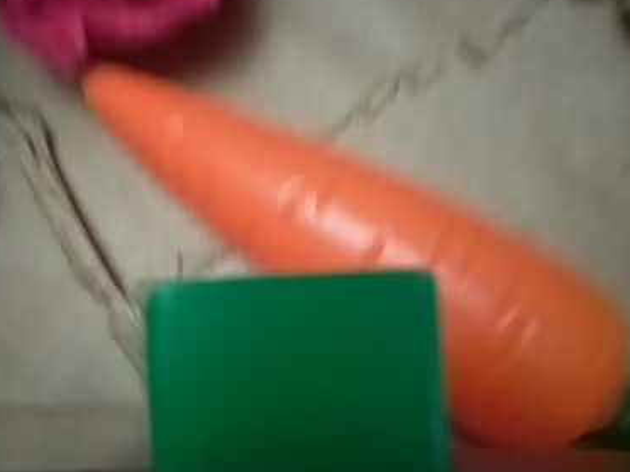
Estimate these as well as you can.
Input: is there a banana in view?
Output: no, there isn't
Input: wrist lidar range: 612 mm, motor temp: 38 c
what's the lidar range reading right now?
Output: 612 mm
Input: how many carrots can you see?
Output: just one
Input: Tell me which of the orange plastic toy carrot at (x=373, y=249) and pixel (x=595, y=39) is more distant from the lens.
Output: pixel (x=595, y=39)
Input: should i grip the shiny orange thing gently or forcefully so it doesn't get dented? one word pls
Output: gently
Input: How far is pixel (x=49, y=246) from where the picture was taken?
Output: 10.1 centimetres
